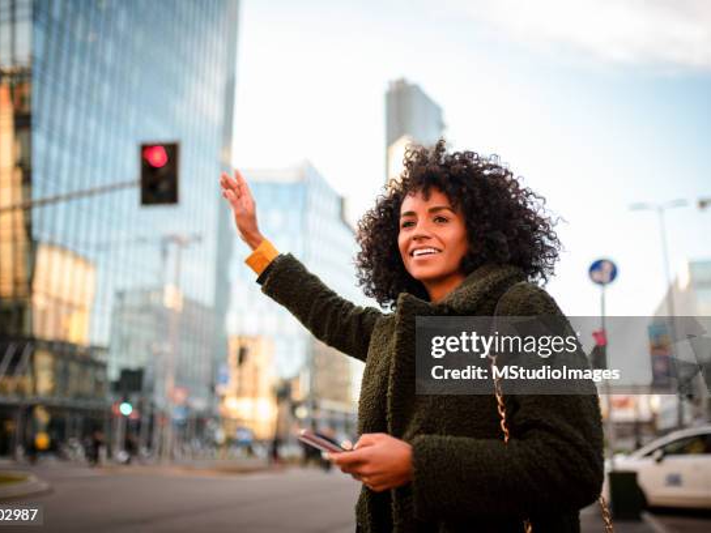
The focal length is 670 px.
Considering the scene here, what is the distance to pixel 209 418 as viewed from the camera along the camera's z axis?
193 feet

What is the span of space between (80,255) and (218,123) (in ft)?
95.7

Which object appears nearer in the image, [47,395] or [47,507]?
[47,507]

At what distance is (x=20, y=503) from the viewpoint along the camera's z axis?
11959 mm

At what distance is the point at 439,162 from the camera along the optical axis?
239 centimetres

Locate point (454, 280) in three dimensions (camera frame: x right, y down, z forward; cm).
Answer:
(32, 4, 219)

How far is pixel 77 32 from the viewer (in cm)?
4087

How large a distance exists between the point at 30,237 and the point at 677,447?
3262 cm

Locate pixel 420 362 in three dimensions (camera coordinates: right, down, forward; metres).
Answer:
(0.18, 0.26, 1.86)

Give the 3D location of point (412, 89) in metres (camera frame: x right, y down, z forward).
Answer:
(0.56, -1.75, 6.68)

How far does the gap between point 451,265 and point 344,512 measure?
10.7 meters

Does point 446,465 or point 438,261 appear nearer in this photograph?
point 446,465

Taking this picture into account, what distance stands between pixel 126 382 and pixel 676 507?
19.1 meters

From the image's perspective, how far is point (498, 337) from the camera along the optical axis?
1766 millimetres

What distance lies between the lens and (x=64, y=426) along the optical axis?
1474 inches

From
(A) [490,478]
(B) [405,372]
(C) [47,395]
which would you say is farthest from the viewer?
(C) [47,395]

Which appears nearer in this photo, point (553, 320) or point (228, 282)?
point (553, 320)

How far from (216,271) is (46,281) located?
100 feet

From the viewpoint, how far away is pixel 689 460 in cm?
1203

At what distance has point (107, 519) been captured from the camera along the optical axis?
1008cm

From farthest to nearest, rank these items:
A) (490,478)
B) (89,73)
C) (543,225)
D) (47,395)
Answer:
1. (89,73)
2. (47,395)
3. (543,225)
4. (490,478)

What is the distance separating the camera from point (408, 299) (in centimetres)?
197

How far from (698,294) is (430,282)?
15.6ft
